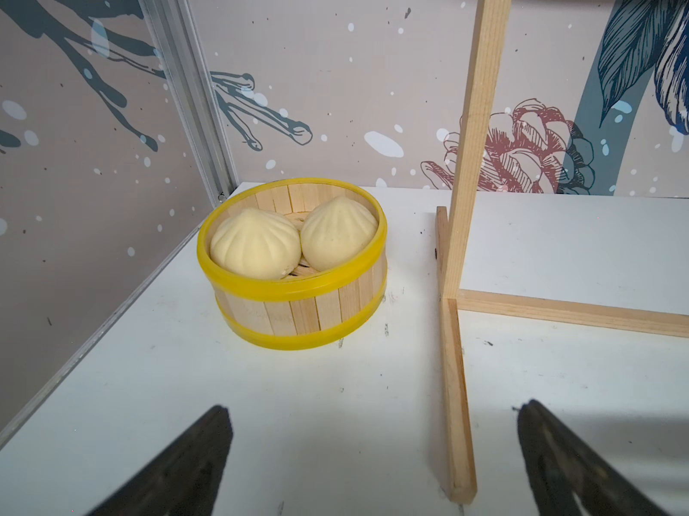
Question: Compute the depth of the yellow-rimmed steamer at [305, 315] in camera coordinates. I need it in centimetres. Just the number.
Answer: 22.0

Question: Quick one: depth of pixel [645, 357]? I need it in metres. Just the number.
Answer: 0.209

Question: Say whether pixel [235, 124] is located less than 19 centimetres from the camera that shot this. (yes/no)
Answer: no

